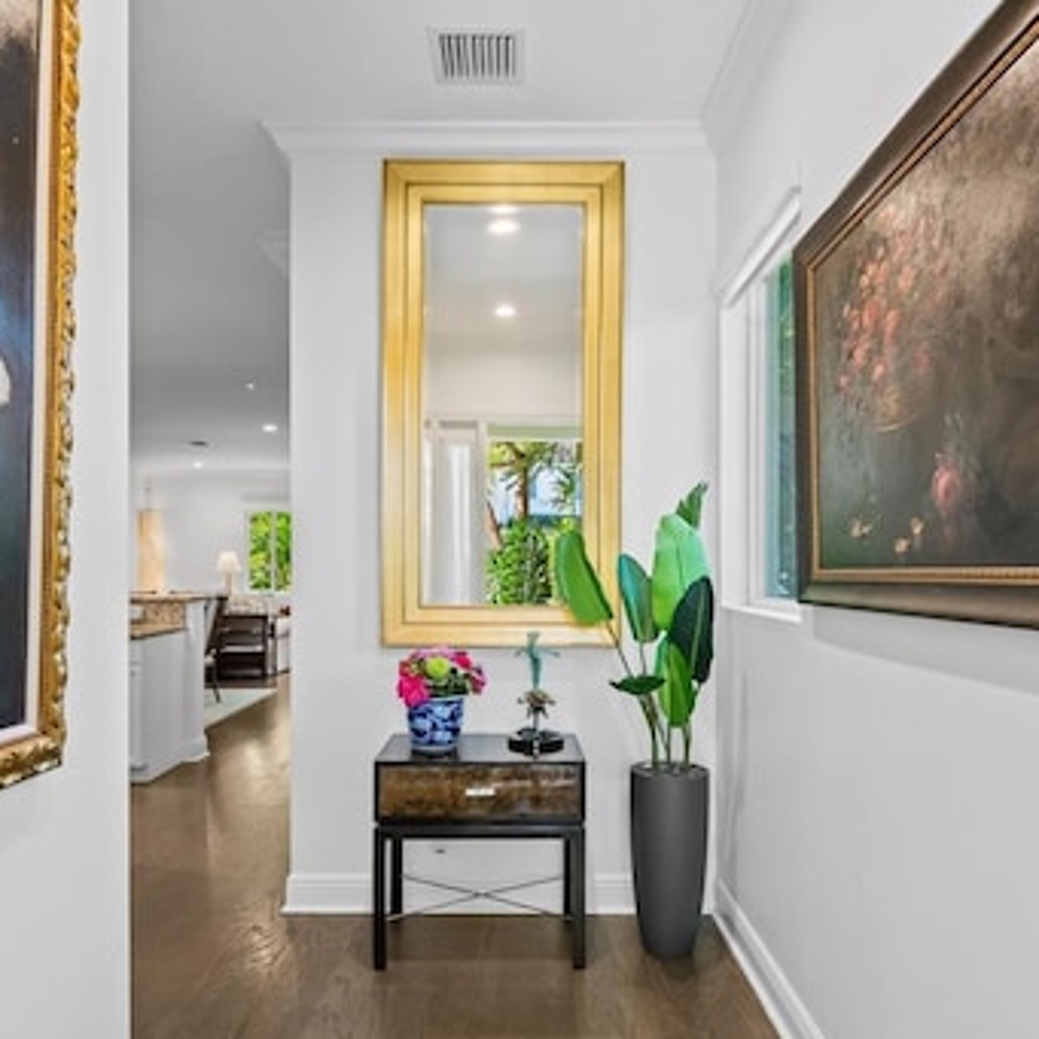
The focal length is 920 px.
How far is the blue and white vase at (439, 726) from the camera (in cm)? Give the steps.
Edges: (436, 696), (436, 756)
Physical size ≈ 19.0 cm
Size in pixels = 756 − 696 = 60 px
Depth = focal length × physical size ÷ size in pixels = 920 × 19.0 ÷ 60 = 291.3 cm
